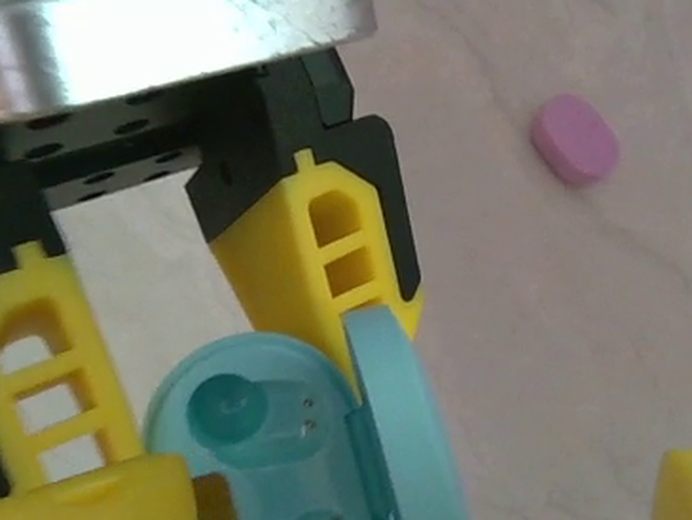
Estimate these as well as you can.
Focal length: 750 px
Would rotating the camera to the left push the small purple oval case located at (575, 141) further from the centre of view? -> Yes.
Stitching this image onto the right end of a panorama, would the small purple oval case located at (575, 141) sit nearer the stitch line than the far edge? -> No.
